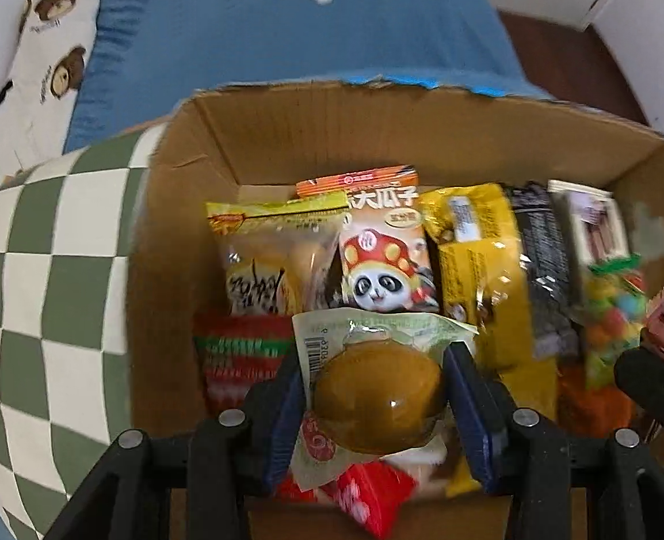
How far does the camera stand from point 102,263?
24.2 centimetres

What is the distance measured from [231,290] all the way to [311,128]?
0.103m

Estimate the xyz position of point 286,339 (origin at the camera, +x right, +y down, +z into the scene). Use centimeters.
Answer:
(-2.4, 3.6, 18.1)

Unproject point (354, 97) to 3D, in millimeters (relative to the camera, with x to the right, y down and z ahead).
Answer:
(10, -90, 169)

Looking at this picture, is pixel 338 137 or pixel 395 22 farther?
pixel 395 22

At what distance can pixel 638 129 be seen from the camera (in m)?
0.160

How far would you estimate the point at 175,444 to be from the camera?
76 mm

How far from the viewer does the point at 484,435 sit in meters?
0.071

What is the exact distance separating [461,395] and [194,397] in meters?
0.148

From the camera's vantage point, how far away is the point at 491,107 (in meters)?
0.169

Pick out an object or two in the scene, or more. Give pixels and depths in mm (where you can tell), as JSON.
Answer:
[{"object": "panda seed pack", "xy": [385, 264], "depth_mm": 212}, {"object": "wrapped brown bun", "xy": [378, 402], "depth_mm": 96}, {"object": "green checked cushion", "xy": [40, 293]}, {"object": "open cardboard box", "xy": [282, 137], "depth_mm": 203}, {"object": "yellow pack", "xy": [480, 270], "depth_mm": 208}]

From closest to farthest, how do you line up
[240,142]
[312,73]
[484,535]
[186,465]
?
[186,465]
[484,535]
[240,142]
[312,73]

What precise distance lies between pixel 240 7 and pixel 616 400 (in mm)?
1070

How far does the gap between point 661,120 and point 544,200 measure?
6.063 feet

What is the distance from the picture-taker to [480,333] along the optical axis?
202mm

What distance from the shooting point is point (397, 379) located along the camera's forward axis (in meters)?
0.098

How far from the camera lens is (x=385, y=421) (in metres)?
0.095

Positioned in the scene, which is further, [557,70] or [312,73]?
[557,70]
